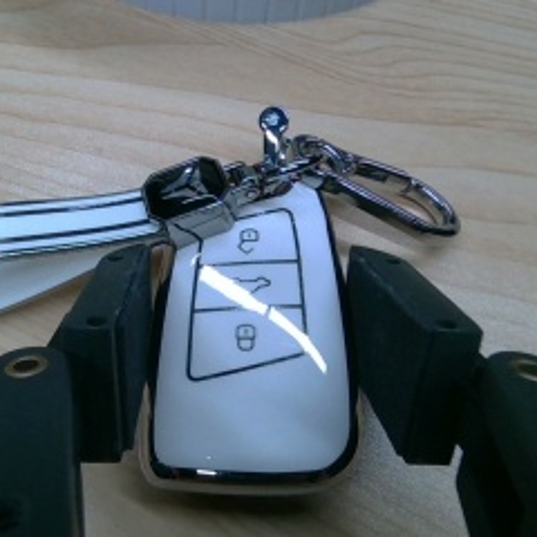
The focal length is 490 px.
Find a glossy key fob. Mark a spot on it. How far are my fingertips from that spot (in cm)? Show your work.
Where the fingertips would meet: pixel (247, 296), depth ≈ 11.2 cm
Glossy key fob: pixel (251, 417), depth ≈ 8.1 cm
Ahead = object depth − fingertip depth = 8.1 − 11.2 = -3.1 cm
Right of the fingertips ≈ -0.2 cm
Down from the fingertips ≈ 1.8 cm
Distance = √(ahead² + right² + down²) = √((-3.1)² + (-0.2)² + 1.8²) = 3.6 cm
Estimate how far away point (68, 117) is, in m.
0.140
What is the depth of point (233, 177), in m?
0.101
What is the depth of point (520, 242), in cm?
12.3
